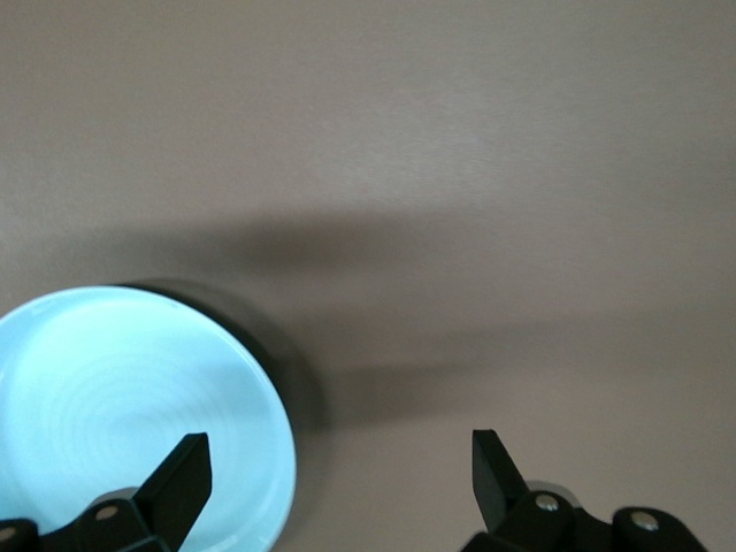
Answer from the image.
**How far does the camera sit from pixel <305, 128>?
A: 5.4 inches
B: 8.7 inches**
B: 8.7 inches

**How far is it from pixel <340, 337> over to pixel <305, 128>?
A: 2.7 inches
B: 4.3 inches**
B: 4.3 inches

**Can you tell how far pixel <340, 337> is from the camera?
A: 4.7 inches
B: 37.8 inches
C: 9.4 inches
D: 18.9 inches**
C: 9.4 inches

